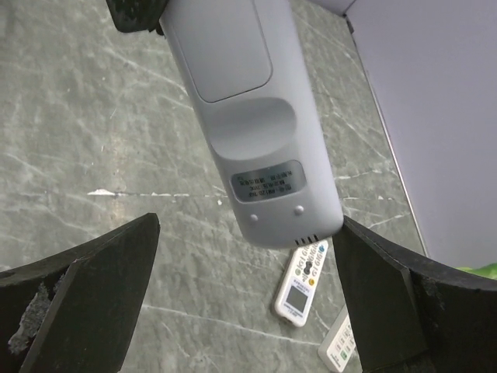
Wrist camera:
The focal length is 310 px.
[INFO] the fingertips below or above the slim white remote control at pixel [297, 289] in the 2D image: above
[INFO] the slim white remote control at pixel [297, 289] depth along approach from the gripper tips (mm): 67
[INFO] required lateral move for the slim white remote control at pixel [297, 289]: right
